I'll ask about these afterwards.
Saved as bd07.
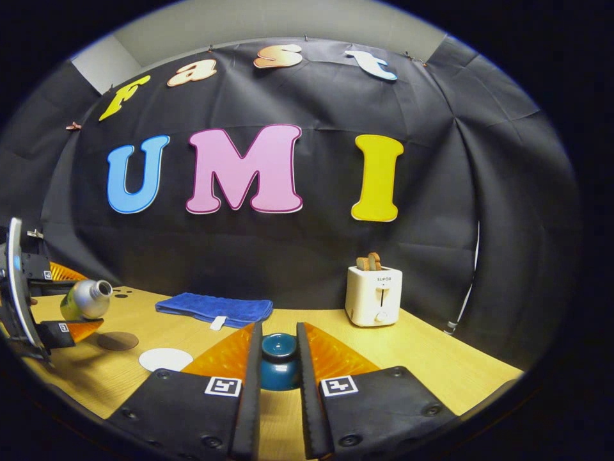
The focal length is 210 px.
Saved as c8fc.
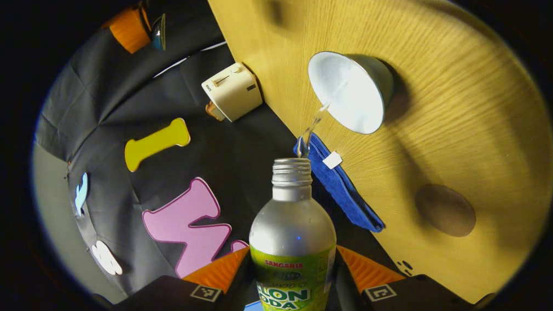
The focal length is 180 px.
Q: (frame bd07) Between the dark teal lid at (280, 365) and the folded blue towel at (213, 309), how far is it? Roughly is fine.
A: 54 centimetres
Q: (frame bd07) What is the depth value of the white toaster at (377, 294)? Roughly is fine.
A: 44 centimetres
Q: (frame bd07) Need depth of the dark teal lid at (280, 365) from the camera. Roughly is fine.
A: 9 centimetres
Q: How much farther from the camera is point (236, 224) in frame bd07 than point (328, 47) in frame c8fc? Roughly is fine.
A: 43 centimetres
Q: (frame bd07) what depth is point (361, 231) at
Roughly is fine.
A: 62 centimetres
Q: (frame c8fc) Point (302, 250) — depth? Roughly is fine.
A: 9 centimetres
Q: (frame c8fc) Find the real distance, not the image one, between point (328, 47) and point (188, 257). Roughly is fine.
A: 55 centimetres
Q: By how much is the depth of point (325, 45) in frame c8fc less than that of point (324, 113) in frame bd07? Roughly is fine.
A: 41 centimetres
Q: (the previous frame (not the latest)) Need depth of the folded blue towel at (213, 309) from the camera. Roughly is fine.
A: 52 centimetres
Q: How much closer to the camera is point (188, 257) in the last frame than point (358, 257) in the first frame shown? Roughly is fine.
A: 28 centimetres
